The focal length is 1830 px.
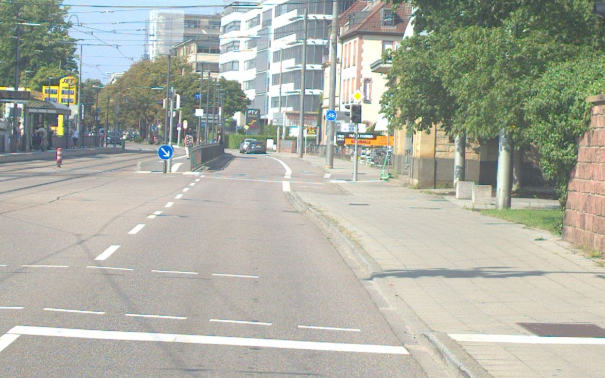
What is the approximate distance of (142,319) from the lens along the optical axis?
1475cm

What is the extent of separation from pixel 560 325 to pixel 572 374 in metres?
3.47

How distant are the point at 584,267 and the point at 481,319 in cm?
616

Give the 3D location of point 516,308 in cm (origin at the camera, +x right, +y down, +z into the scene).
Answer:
(199, 110, 1707)

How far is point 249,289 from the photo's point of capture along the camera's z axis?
59.5ft

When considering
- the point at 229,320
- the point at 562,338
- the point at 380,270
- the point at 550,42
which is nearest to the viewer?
the point at 562,338

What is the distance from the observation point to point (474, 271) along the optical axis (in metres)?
20.9

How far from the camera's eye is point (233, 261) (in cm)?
2206

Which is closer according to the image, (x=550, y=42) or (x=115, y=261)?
(x=115, y=261)

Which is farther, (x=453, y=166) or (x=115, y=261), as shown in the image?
(x=453, y=166)

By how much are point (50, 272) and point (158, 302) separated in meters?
2.96

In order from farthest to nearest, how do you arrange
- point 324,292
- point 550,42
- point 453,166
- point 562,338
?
point 453,166 > point 550,42 > point 324,292 > point 562,338

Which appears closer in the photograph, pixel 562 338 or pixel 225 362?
pixel 225 362

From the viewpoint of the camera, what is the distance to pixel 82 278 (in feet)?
59.7

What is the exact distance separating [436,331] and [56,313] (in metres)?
3.09

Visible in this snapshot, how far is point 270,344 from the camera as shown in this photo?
13450mm

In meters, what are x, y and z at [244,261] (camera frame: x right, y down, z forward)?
(-0.70, 0.88, 22.33)

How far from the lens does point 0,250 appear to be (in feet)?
73.6

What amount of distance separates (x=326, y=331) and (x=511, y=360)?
2.80 m

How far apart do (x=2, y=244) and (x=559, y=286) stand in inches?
304

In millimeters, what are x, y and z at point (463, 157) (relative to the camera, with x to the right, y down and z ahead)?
(5435, -1075, 61849)

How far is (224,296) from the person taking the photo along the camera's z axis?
56.0 ft

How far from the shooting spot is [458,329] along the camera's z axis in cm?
1494
